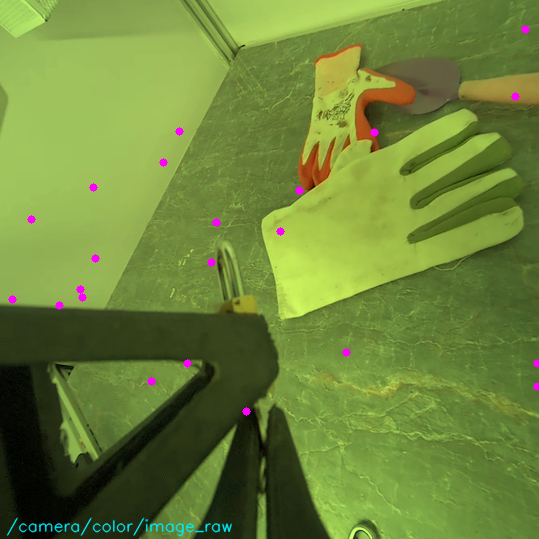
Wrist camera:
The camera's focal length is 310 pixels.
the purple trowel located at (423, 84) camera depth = 14.3 in.
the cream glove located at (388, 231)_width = 5.8 in.
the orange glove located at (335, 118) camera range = 16.0 in.
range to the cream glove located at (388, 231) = 12.6 in.
